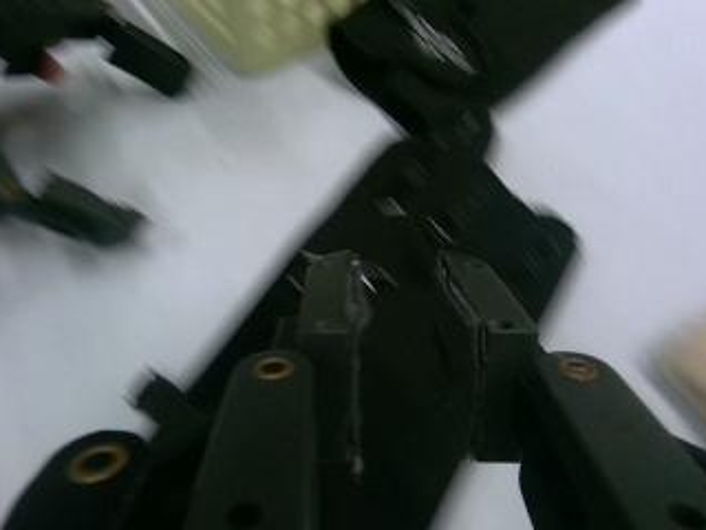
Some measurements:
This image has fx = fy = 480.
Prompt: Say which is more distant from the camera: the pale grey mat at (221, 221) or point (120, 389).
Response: pale grey mat at (221, 221)

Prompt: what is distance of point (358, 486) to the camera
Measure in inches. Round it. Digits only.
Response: 6

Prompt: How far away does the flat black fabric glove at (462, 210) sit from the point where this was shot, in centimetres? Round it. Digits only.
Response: 20

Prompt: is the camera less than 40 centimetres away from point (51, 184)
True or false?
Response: True.

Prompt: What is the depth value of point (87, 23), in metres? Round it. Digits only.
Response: 0.22

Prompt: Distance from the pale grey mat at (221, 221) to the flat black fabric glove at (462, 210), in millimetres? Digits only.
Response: 104

